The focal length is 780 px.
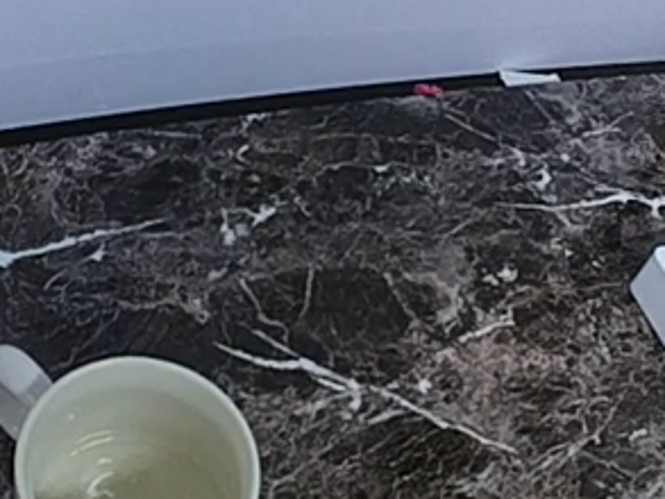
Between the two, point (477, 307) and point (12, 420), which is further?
point (477, 307)

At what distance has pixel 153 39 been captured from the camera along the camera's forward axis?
48.7 centimetres

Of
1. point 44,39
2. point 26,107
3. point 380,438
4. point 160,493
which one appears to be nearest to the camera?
point 160,493

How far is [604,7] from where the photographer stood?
0.660 meters

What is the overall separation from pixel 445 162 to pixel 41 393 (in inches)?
13.51

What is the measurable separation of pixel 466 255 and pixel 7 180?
28.7 centimetres

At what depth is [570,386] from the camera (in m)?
0.444

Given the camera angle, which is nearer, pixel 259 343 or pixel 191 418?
pixel 191 418

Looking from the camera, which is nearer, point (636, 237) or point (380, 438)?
point (380, 438)

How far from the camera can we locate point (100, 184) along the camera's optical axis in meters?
0.455

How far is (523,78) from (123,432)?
481 mm

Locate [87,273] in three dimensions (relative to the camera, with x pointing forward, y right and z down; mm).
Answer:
(413, -134, 14)

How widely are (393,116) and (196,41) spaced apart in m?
0.154

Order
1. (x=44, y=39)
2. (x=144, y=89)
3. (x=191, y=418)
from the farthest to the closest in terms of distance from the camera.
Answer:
(x=144, y=89), (x=44, y=39), (x=191, y=418)

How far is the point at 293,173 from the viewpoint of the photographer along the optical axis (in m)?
0.500

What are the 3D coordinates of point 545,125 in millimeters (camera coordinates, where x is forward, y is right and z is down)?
(604, 171, -98)

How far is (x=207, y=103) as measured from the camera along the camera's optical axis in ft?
1.801

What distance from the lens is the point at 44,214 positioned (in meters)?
0.431

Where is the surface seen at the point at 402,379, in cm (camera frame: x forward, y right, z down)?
(42.1, 3.8, 7.1)

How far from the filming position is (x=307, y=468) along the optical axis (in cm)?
37.4

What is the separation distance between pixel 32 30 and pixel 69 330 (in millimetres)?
188

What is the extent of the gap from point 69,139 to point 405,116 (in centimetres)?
24.1

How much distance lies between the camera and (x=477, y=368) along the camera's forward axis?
1.433ft
